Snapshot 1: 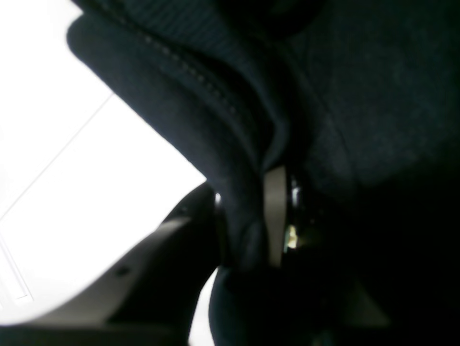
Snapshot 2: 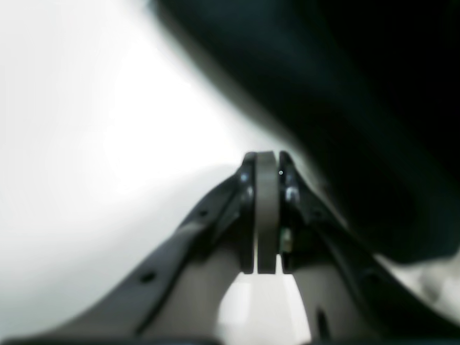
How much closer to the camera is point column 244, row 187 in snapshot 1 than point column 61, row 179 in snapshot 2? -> 3.7 cm
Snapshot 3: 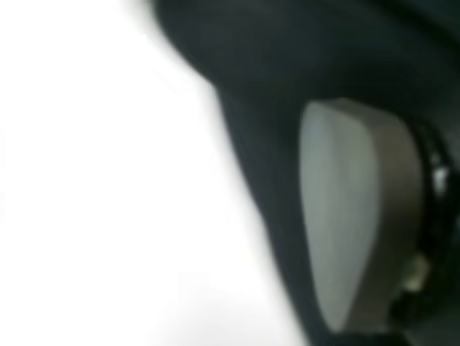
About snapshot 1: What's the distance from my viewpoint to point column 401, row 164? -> 8.9 cm
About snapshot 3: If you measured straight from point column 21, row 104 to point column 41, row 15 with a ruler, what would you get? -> 4.1 cm
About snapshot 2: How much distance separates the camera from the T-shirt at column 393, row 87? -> 14.5 cm
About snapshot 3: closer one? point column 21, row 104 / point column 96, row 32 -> point column 96, row 32
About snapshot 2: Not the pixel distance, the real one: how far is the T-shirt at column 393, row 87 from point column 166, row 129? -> 12.1 cm
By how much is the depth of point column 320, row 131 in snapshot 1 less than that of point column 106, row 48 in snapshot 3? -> 9.1 cm
